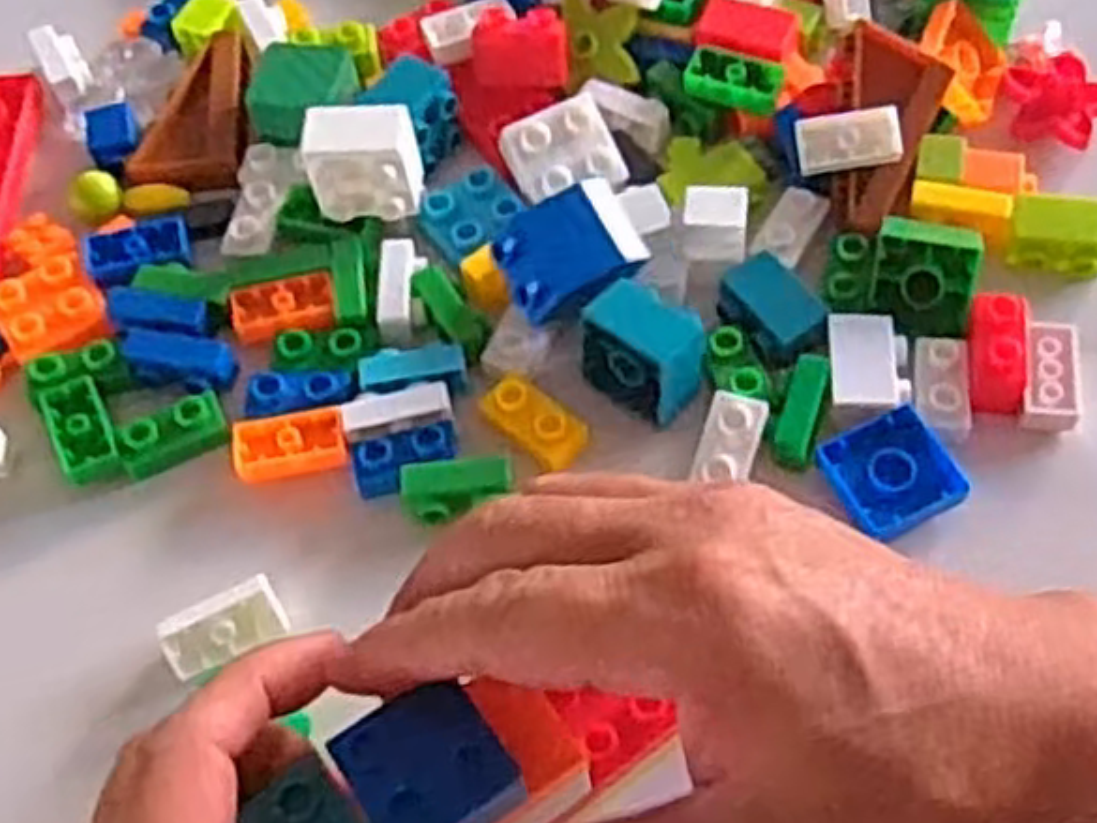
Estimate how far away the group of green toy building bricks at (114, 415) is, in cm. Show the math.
Edge pixels: (35, 415), (226, 415)
Actual size ≈ 5.8 cm
Apparent size = 226 - 35 = 191 px
Focal length ≈ 1330 px
Distance = focal length × actual size / apparent size = 1330 × 5.8 / 191 = 40.4 cm
